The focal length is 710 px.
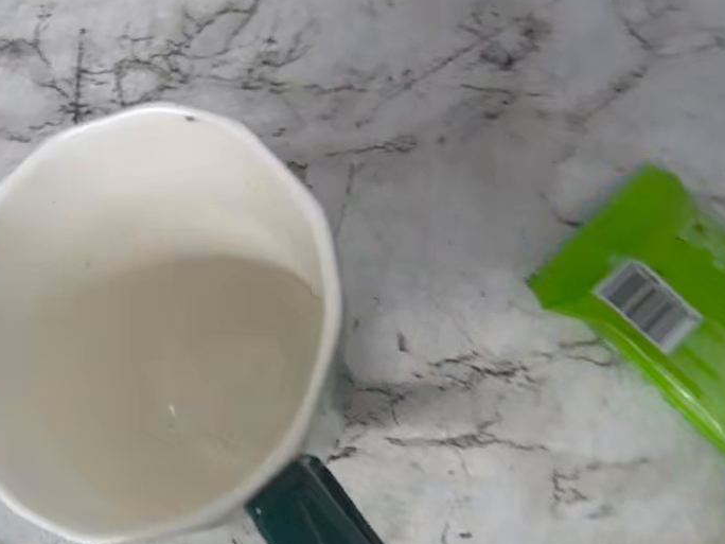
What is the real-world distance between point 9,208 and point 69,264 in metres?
0.020

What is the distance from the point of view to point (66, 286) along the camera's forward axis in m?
0.157

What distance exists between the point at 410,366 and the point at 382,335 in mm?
13

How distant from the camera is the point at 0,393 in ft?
0.455

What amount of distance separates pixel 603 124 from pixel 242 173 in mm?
148

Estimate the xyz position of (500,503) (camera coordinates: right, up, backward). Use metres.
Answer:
(0.040, -0.066, -0.224)

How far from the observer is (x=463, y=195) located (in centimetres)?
25.1

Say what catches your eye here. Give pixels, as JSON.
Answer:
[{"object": "dark teal mug", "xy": [139, 325]}]

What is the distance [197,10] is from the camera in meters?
0.279

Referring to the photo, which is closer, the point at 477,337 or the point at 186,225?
the point at 186,225

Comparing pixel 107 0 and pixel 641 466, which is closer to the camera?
pixel 641 466

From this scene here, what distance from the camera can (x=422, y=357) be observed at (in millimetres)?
237

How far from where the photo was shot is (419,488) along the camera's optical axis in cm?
22.6

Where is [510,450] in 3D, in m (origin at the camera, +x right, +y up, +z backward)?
(0.043, -0.051, -0.228)

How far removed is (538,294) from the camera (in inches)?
9.06

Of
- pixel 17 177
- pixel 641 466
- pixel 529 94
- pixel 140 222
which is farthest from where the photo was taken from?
pixel 529 94

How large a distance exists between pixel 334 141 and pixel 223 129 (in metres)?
0.122

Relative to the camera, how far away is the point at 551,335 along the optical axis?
0.237 metres
